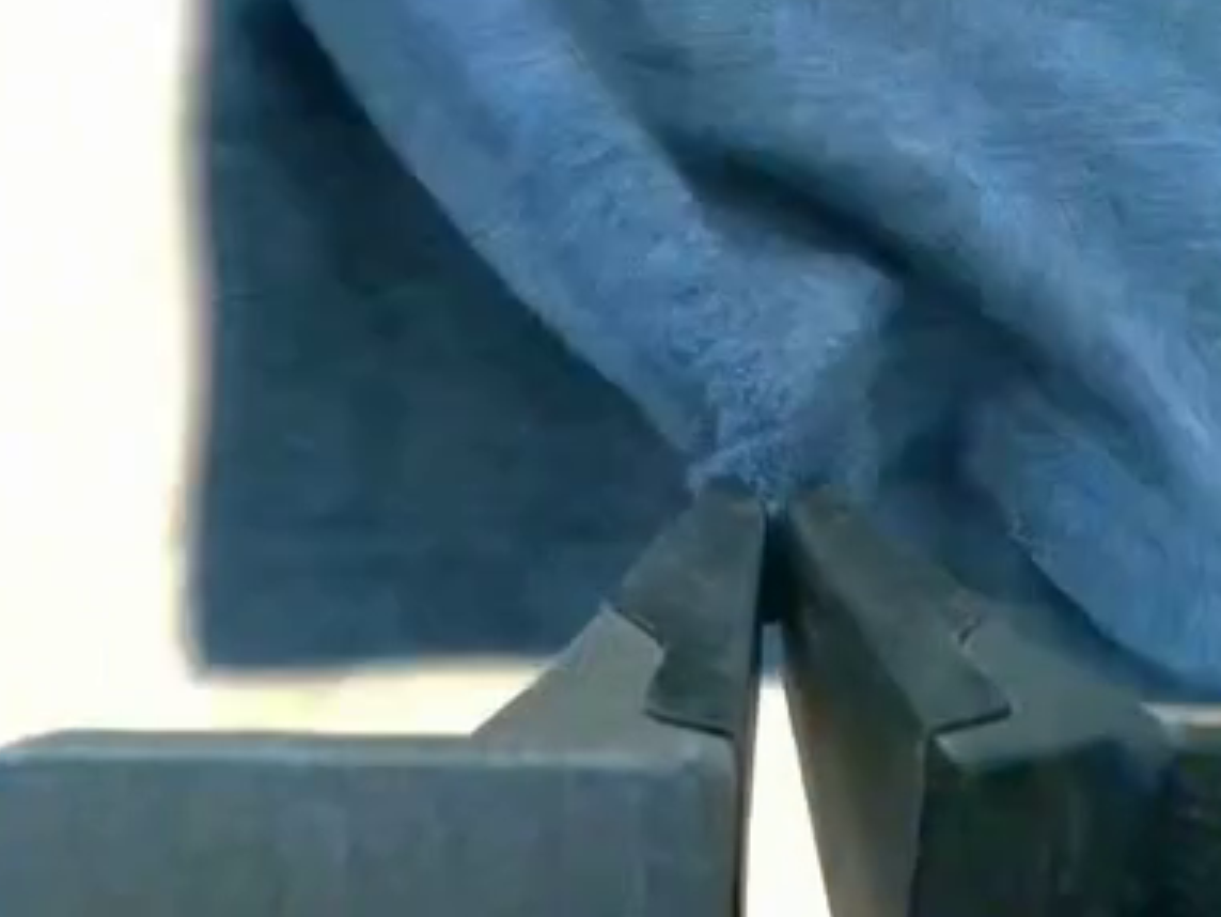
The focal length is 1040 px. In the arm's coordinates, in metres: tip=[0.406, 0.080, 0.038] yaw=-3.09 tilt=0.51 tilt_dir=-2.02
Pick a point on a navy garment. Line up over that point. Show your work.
Navy garment: at (796, 97)
Going straight down, the gripper lands at: (672, 511)
Offset right in the image ≈ 0.013 m
Offset up in the image ≈ 0.056 m
Image right, in the arm's axes = (cos(yaw), sin(yaw)) = (cos(-3.09), sin(-3.09)) = (-0.999, -0.052)
Image up, in the arm's axes = (-sin(yaw), cos(yaw)) = (0.052, -0.999)
Move = offset right × image right + offset up × image up = 0.013 × (-0.999, -0.052) + 0.056 × (0.052, -0.999) = (-0.010, -0.057) m
Goal = tip + move = (0.406, 0.080) + (-0.010, -0.057) = (0.396, 0.023) m
Distance to move = √((-0.010)² + (-0.057)²) = 0.058 m
Already lined up (within 0.02 m)? 0.058 ≥ 0.02, so no
